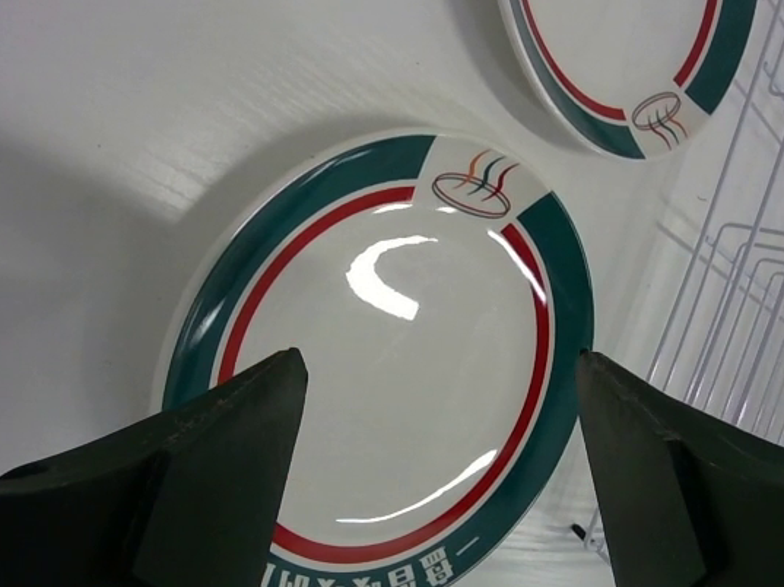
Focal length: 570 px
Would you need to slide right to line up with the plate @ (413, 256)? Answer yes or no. No
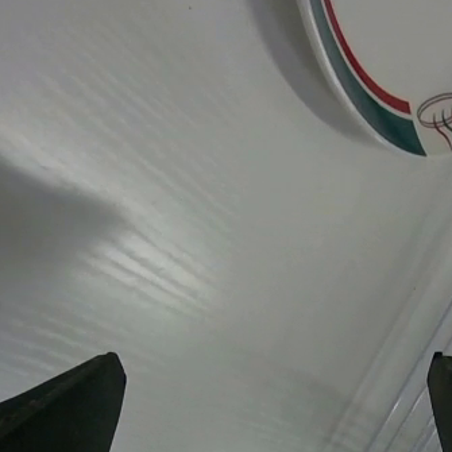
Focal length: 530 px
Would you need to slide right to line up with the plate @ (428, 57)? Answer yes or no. Yes
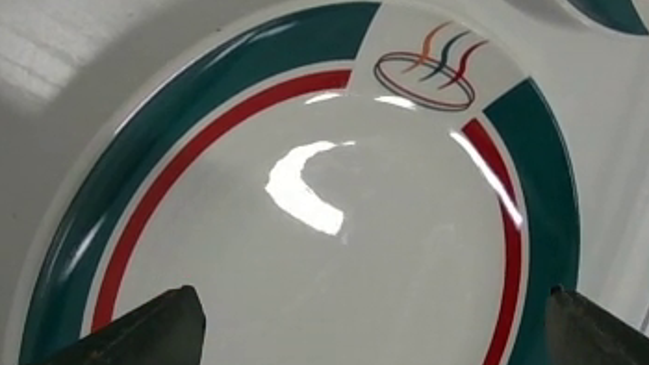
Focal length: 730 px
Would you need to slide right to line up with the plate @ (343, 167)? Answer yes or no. No
